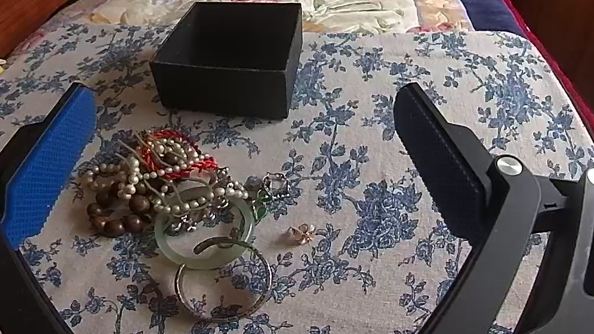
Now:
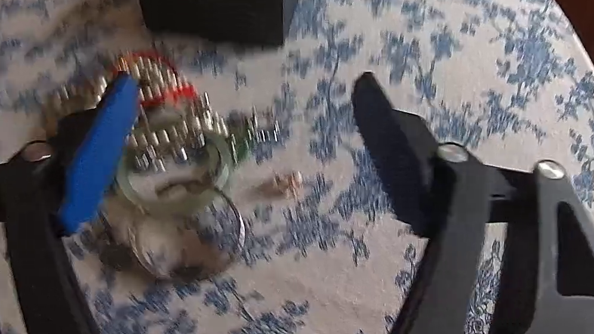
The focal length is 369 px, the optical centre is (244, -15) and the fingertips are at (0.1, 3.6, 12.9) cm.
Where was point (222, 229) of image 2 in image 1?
[251, 275]
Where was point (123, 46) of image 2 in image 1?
[143, 124]
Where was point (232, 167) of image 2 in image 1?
[254, 224]
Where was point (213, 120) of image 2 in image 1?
[234, 186]
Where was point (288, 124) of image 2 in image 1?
[298, 184]
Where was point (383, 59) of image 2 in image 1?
[376, 119]
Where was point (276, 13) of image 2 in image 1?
[280, 89]
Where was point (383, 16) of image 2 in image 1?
[374, 80]
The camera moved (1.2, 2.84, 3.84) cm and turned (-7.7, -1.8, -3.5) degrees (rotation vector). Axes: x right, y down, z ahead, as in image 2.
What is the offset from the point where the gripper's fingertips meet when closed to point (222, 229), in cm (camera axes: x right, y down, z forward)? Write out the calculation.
In image 1: (251, 275)
Lens distortion: too large to triangulate
Depth by eye ≈ 16.5 cm
Right of the camera ≈ -1.2 cm
Down from the camera ≈ 13.0 cm
From the fingertips = (right, down, depth) − fingertips = (-1.2, 13.0, 16.5) − (0.1, 3.6, 12.9) = (-1.3, 9.4, 3.6) cm
Between the fingers? no
